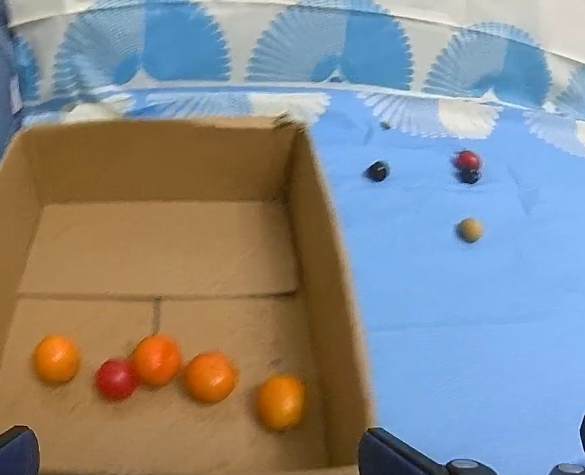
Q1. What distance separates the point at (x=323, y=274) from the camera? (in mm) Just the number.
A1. 386

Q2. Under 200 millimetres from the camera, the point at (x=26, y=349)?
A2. No

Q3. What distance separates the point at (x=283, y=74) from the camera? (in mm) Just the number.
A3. 744

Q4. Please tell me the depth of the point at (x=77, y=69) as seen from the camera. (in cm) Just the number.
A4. 65.0

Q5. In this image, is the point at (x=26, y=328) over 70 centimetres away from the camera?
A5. No

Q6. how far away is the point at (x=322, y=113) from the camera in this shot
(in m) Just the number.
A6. 0.705

